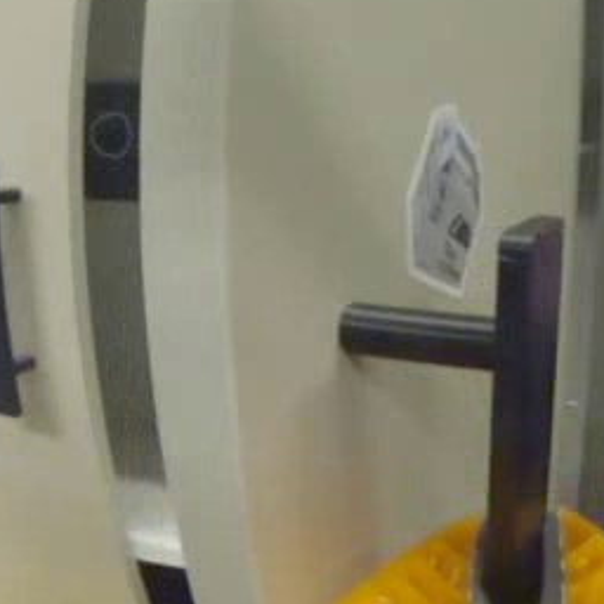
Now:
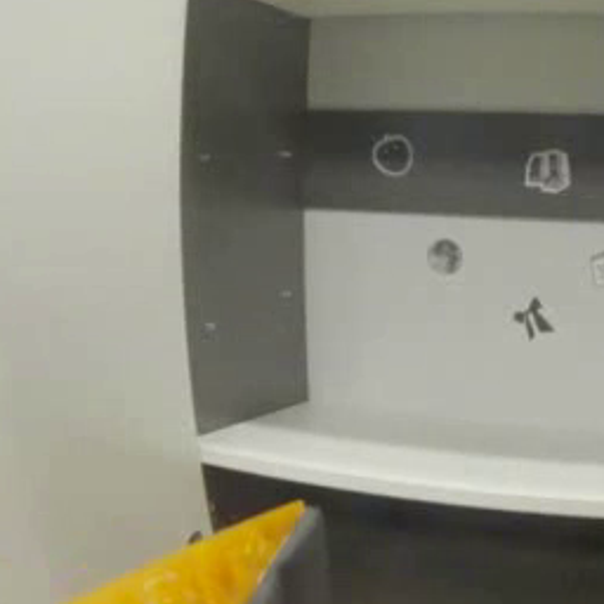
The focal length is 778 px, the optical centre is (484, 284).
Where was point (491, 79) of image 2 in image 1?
hidden
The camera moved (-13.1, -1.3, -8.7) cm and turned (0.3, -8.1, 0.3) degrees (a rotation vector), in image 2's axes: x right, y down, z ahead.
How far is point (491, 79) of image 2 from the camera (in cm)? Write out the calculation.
Match in image 1: hidden, so can't triangulate
Depth by eye ≈ 61.9 cm
